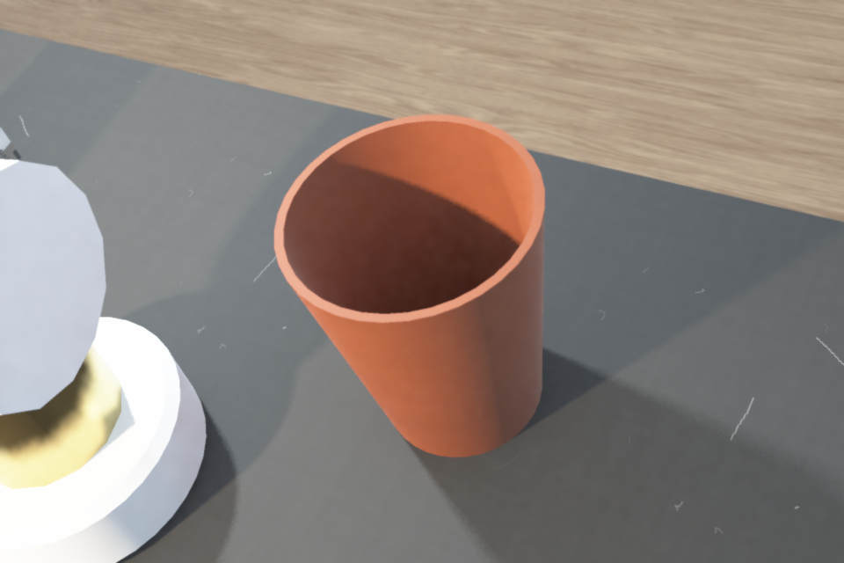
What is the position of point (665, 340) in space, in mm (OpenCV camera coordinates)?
(92, 22, 402)

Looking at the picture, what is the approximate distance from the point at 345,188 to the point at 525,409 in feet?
0.33

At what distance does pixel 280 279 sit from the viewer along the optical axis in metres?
0.46

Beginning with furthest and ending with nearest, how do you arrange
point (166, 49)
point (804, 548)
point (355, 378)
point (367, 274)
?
point (166, 49) > point (355, 378) > point (367, 274) > point (804, 548)

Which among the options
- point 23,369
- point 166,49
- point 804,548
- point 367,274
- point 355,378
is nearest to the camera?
point 23,369

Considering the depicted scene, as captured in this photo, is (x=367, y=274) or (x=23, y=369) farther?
(x=367, y=274)

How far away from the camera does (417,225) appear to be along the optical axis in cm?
38.6

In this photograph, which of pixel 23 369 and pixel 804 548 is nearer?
pixel 23 369

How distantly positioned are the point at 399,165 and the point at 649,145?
1.42m

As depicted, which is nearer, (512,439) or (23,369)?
(23,369)

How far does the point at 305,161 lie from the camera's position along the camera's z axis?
506 mm

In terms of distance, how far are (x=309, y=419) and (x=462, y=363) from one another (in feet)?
0.34

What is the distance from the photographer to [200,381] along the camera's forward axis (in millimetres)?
436

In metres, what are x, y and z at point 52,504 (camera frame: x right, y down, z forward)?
(-0.129, 0.077, 0.370)

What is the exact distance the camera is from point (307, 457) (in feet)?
1.32

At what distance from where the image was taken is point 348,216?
1.212 ft

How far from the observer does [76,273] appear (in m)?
0.34

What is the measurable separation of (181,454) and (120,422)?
0.97 inches

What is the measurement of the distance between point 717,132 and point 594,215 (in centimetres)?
134.5

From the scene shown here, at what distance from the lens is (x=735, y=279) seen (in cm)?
41.3

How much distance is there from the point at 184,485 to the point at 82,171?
209mm

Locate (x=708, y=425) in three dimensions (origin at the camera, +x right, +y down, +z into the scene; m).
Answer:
(0.101, 0.051, 0.376)

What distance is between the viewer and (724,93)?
1764mm
